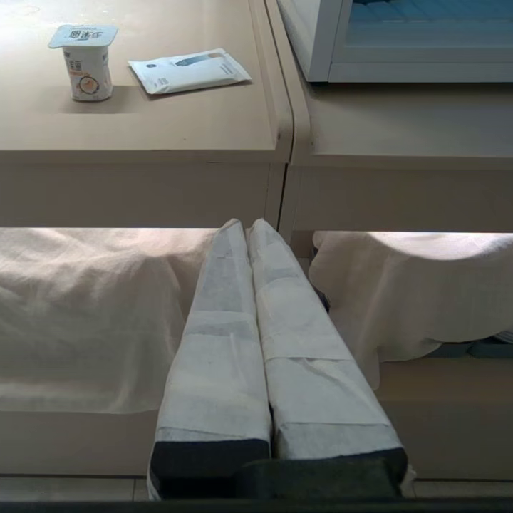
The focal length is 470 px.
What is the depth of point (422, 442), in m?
0.91
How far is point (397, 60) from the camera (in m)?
0.48
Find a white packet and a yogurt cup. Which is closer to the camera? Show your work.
White packet: pixel (201, 70), depth ≈ 53.9 cm
Yogurt cup: pixel (83, 40), depth ≈ 46.1 cm
Depths: 46.1 < 53.9
Answer: yogurt cup
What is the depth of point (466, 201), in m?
0.47
